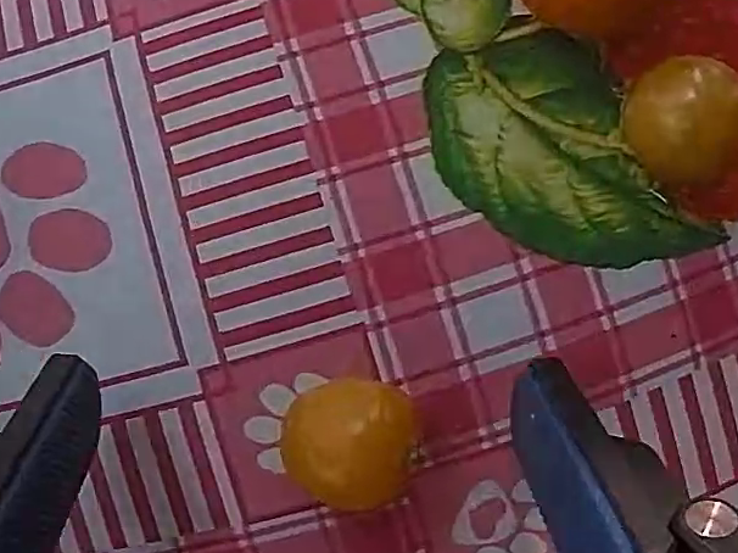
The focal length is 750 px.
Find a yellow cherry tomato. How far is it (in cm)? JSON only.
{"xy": [351, 430], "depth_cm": 10.9}
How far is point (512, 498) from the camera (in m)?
0.120
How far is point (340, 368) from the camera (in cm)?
12.7
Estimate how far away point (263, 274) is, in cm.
13.2
